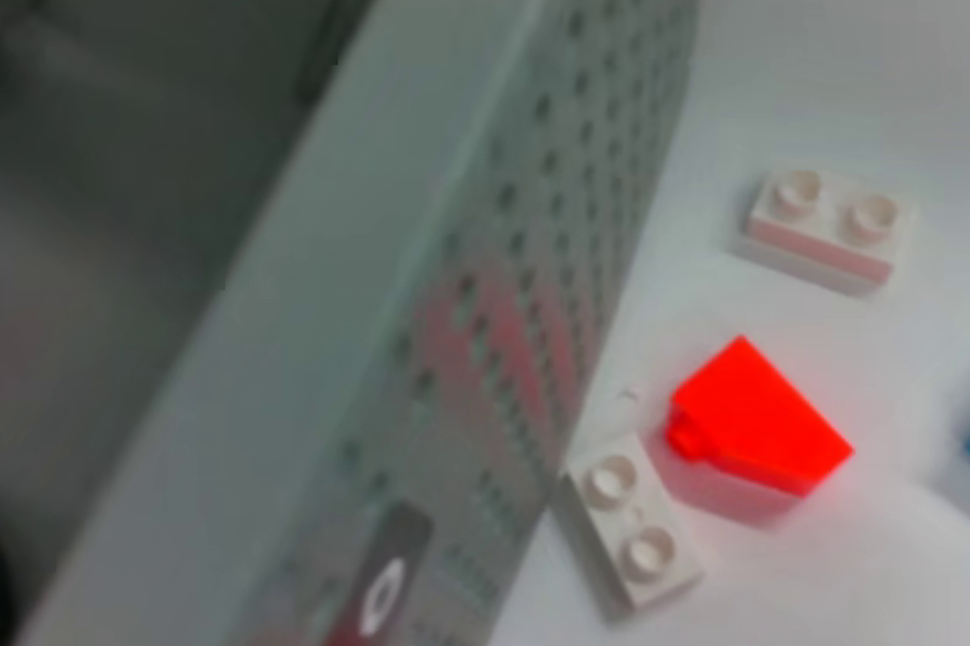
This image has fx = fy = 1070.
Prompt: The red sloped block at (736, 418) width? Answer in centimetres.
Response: It measures about 2.1 cm.

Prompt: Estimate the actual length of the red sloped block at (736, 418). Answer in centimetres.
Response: 3.1 cm end to end.

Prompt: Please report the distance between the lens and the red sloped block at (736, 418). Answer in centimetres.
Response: Roughly 20.6 cm from the viewpoint.

